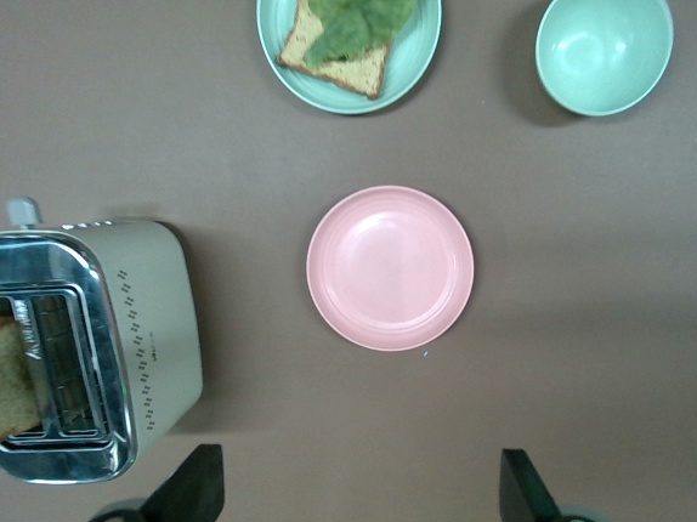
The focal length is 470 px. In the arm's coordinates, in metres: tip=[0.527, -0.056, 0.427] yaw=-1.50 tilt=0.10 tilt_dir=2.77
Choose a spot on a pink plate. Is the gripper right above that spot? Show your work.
Pink plate: pixel (390, 254)
Going straight down, the gripper lands at: (398, 285)
Gap right in the image: about -0.009 m
Gap up in the image: about 0.039 m
Image right, in the arm's axes = (cos(yaw), sin(yaw)) = (cos(-1.50), sin(-1.50)) = (0.071, -0.997)
Image up, in the arm's axes = (-sin(yaw), cos(yaw)) = (0.997, 0.071)
Move = gap right * image right + gap up * image up = -0.009 * (0.071, -0.997) + 0.039 * (0.997, 0.071) = (0.038, 0.012) m
Target = tip + move = (0.527, -0.056) + (0.038, 0.012) = (0.565, -0.044) m
Distance to move = sqrt(0.038^2 + 0.012^2) = 0.040 m
Lined up (within 0.02 m)? 0.040 >= 0.02, so no
